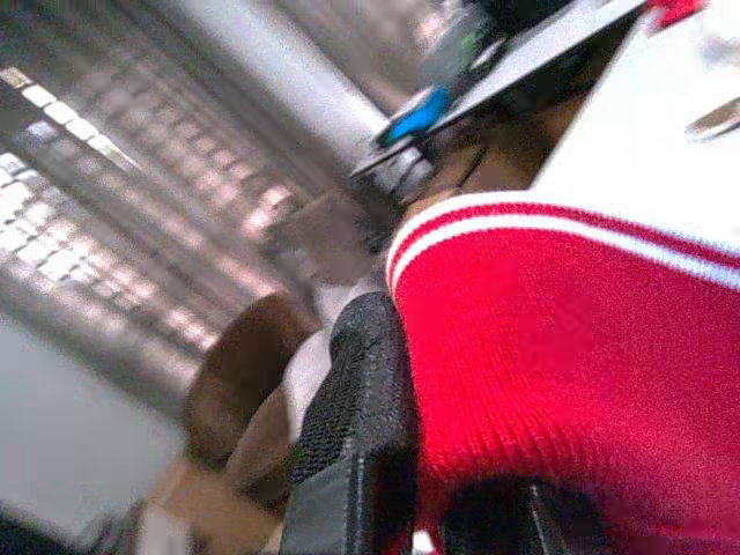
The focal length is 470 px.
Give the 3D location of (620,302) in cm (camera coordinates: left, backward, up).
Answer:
(-3.8, -7.0, -0.3)

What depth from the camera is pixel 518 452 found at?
5.6 cm

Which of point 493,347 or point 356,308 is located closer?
point 493,347

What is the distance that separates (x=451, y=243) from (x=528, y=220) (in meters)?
0.013

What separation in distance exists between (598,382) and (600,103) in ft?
2.790

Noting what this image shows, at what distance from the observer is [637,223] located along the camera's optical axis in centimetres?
7.7

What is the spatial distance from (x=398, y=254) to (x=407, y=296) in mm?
12

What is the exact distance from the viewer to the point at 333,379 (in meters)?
0.070

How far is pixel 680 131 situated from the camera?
56.6 centimetres

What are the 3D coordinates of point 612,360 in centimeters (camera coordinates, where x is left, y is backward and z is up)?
(-3.4, -6.5, -1.1)

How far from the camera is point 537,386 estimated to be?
0.061m

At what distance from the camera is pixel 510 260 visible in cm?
7.3

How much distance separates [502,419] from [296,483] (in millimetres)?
28

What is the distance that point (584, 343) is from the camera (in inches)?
2.59

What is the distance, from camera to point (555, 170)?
74.9cm

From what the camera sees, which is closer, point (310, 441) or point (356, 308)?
point (310, 441)

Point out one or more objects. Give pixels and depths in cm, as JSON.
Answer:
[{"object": "red knit", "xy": [577, 337], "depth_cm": 6.6}]
